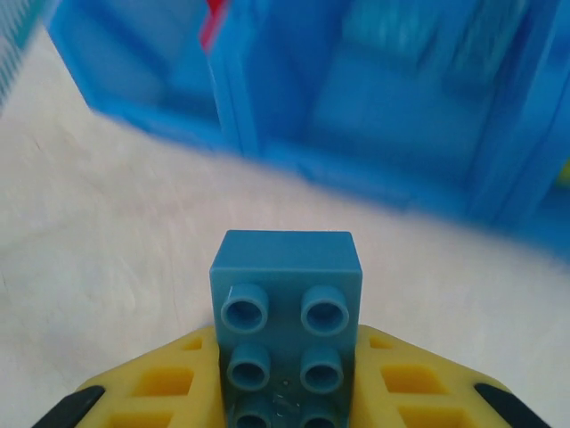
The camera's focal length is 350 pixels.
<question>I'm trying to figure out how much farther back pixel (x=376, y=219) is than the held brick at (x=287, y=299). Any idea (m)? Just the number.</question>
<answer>0.184</answer>
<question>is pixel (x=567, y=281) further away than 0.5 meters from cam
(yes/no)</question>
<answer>no</answer>
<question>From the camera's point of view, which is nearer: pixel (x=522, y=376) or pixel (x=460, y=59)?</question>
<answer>pixel (x=522, y=376)</answer>
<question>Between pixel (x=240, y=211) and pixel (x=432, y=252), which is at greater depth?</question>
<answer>pixel (x=240, y=211)</answer>
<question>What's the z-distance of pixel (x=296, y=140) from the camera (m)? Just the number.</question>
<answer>0.273</answer>
